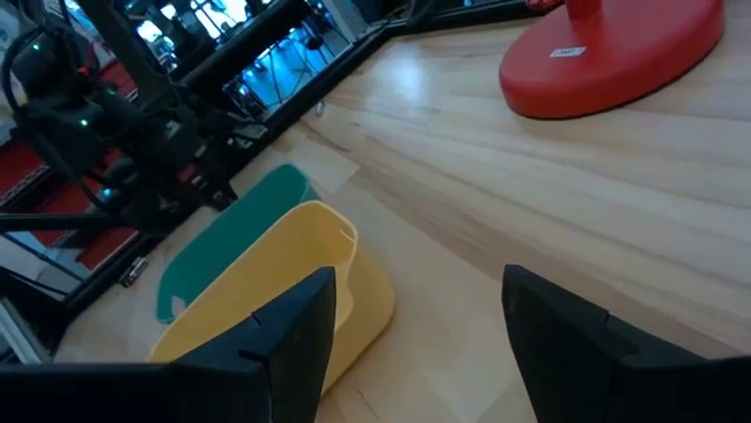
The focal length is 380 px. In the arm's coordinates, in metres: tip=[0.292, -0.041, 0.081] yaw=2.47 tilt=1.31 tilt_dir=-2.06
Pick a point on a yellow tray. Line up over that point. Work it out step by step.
Yellow tray: at (311, 241)
Going straight down, the gripper lands at: (532, 407)
Offset right in the picture ≈ -0.111 m
Offset up in the picture ≈ 0.133 m
Picture right, in the arm's axes = (cos(yaw), sin(yaw)) = (cos(2.47), sin(2.47)) = (-0.783, 0.622)
Picture up, in the arm's axes = (-sin(yaw), cos(yaw)) = (-0.622, -0.783)
Move = offset right × picture right + offset up × picture up = -0.111 × (-0.783, 0.622) + 0.133 × (-0.622, -0.783) = (0.004, -0.173) m
Target = tip + move = (0.292, -0.041) + (0.004, -0.173) = (0.296, -0.214) m
Distance to move = √(0.004² + (-0.173)²) = 0.173 m
Lined up before moving (within 0.02 m)? 0.173 ≥ 0.02, so no
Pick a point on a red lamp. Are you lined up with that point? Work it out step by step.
Red lamp: at (608, 48)
Going straight down, the gripper lands at: (532, 407)
Offset right in the picture ≈ 0.124 m
Offset up in the picture ≈ 0.194 m
Picture right, in the arm's axes = (cos(yaw), sin(yaw)) = (cos(2.47), sin(2.47)) = (-0.783, 0.622)
Picture up, in the arm's axes = (-sin(yaw), cos(yaw)) = (-0.622, -0.783)
Move = offset right × picture right + offset up × picture up = 0.124 × (-0.783, 0.622) + 0.194 × (-0.622, -0.783) = (-0.218, -0.075) m
Target = tip + move = (0.292, -0.041) + (-0.218, -0.075) = (0.074, -0.116) m
Distance to move = √((-0.218)² + (-0.075)²) = 0.231 m
Lined up (within 0.02 m)? 0.231 ≥ 0.02, so no
